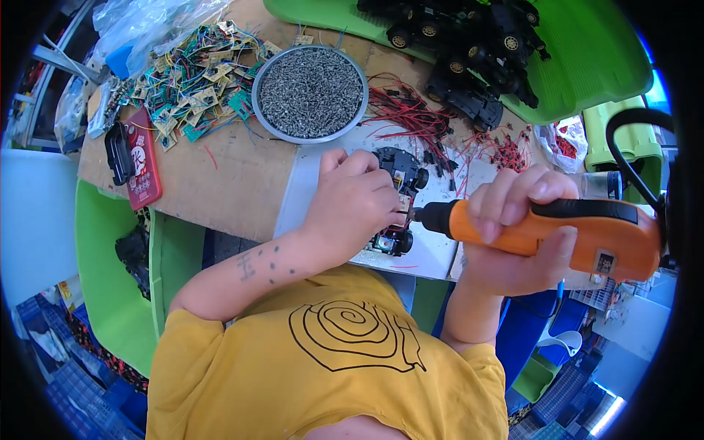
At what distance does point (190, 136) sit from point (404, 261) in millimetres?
374

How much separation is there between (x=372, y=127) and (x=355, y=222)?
0.177 metres

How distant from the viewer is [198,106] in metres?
0.245

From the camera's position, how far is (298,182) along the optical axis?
0.301 metres

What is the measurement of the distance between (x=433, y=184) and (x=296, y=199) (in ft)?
0.676

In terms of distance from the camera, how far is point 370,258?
0.320 m

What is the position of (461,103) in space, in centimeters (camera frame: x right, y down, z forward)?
(19.6, -17.4, 29.2)

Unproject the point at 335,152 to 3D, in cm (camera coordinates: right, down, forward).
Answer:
(-0.4, -6.2, 22.7)

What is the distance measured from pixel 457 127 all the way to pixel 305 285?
0.362 m

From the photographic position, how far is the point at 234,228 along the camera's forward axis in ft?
0.966

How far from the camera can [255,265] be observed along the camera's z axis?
21.6 centimetres

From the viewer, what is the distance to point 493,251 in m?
0.127

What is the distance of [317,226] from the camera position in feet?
0.696

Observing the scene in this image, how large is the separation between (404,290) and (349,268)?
14.6cm

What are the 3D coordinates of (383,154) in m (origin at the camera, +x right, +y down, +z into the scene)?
(0.061, -0.080, 0.301)

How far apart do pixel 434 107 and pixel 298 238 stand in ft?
0.960

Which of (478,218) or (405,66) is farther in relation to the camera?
(405,66)

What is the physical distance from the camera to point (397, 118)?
0.303 meters

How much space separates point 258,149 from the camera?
29.1 cm
